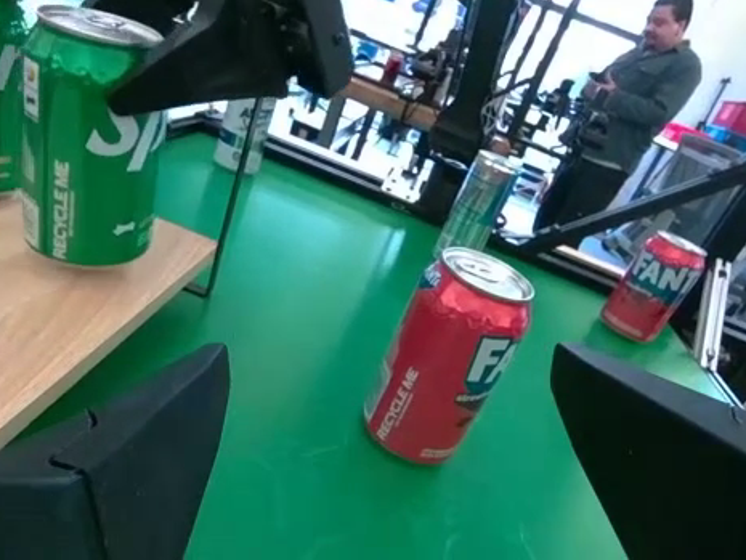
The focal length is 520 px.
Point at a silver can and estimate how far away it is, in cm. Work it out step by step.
Pixel: (486, 188)
Endpoints: (456, 201), (496, 219)
Size in the image = √((496 − 456)² + (219 − 201)²) = 44 px
True size ≈ 5.0 cm
Depth = focal length × true size ÷ size in the image = 520 × 5.0 ÷ 44 = 59.1 cm
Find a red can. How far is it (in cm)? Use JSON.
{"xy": [469, 313], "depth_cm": 28.0}
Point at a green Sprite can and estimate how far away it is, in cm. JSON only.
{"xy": [90, 148], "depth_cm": 25.3}
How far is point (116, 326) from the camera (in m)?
0.271
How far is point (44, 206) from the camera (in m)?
0.269
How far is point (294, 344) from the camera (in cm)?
39.8
